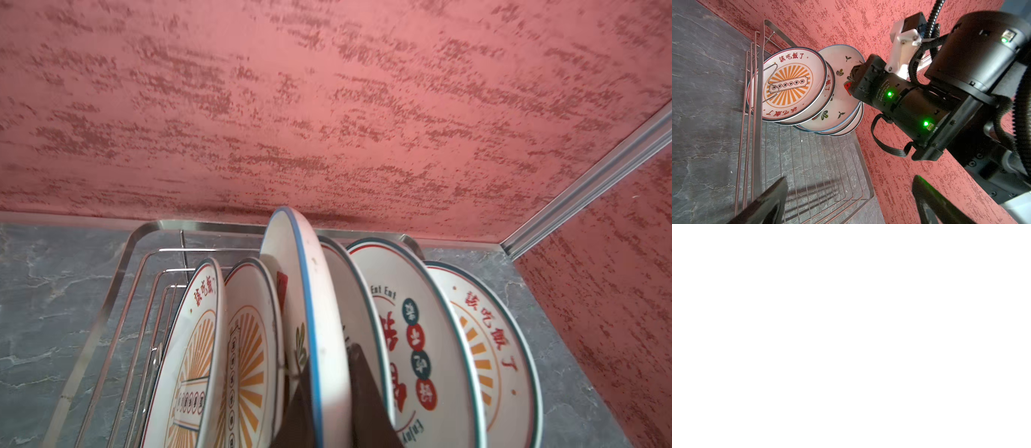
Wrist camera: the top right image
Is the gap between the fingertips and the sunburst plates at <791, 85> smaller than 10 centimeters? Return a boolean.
False

